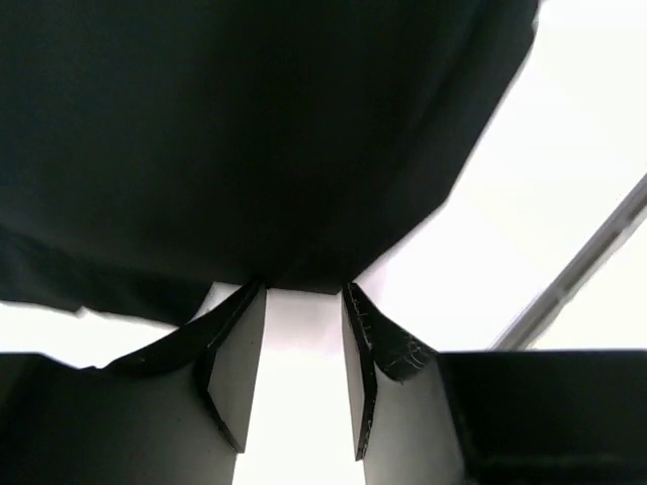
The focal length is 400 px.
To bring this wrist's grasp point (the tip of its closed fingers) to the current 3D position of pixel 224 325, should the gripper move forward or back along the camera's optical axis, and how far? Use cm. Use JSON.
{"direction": "back", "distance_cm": 5.1}

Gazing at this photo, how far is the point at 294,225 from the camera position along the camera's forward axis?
0.157 metres

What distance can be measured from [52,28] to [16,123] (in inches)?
1.17

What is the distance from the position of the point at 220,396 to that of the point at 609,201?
0.210 meters

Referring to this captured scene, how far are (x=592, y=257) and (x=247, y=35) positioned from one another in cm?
21.5

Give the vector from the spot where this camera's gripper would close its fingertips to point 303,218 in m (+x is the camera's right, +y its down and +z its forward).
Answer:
(0.001, -0.028, 0.006)

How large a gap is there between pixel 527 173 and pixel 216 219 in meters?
0.136

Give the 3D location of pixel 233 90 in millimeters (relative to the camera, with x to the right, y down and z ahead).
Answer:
(-26, -48, 122)

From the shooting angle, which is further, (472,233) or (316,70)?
(472,233)

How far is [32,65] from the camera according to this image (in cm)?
10.6

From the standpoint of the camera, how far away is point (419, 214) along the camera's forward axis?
177mm

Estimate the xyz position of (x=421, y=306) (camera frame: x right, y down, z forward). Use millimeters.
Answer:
(54, 31, 205)

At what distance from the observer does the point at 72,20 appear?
102mm

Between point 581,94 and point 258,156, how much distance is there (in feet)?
0.440

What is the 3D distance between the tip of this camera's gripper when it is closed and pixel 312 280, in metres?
0.028

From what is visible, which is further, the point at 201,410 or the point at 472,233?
the point at 472,233

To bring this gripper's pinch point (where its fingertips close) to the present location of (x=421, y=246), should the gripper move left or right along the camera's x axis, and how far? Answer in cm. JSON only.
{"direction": "right", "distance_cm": 5.4}

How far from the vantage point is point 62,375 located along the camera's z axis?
0.132ft

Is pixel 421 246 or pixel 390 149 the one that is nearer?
pixel 390 149

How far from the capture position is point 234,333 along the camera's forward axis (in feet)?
0.333

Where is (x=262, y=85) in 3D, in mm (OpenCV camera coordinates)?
(-17, -50, 124)

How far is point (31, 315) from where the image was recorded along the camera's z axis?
0.496 feet

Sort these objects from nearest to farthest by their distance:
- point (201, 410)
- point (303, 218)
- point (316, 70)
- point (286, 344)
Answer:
point (201, 410), point (316, 70), point (303, 218), point (286, 344)

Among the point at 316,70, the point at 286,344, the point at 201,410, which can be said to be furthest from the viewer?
the point at 286,344

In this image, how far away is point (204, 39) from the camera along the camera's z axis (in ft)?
0.366

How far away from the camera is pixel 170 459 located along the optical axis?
0.066 m
